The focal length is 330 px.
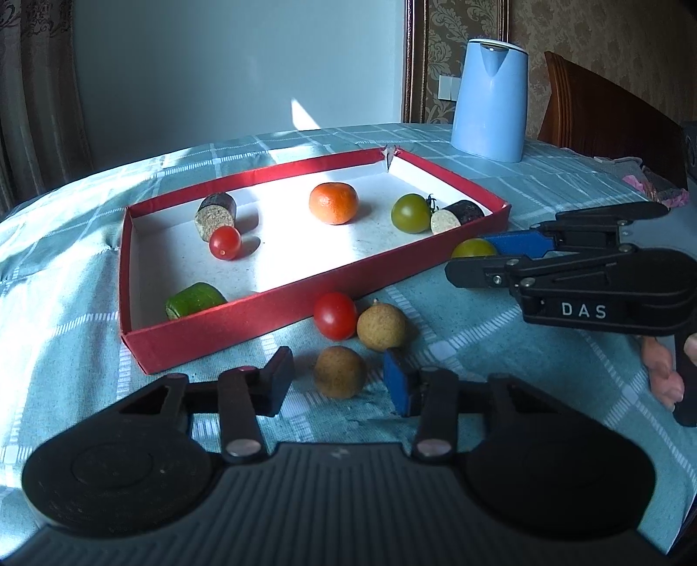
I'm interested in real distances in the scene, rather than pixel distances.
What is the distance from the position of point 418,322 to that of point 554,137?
128.3 centimetres

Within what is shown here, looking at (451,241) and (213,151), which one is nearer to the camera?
(451,241)

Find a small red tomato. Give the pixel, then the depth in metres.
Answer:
(224, 242), 0.226 metres

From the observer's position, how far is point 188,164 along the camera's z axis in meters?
0.440

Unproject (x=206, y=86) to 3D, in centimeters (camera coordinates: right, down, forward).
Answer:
(-46.3, -65.7, 92.4)

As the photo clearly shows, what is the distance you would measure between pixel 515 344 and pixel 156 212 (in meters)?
0.318

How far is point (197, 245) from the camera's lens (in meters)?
0.259

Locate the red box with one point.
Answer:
(227, 335)

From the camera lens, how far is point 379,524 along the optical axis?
4.0 cm

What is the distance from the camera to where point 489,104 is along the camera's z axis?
0.474 m

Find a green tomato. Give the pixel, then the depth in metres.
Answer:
[411, 213], 0.263 metres

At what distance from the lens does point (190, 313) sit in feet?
0.509

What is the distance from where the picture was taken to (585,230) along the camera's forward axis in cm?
15.5

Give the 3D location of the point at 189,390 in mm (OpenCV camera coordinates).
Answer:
(-46, 35, 87)

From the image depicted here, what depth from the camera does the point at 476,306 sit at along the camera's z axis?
0.670 feet

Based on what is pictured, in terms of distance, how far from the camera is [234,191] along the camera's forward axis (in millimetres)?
311

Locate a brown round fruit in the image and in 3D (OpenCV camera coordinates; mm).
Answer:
[340, 371], at (1, 43, 142)

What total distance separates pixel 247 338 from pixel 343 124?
42.27 inches

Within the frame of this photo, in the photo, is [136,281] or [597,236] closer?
[597,236]

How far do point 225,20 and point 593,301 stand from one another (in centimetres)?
121.4

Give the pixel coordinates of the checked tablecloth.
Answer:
(65,340)
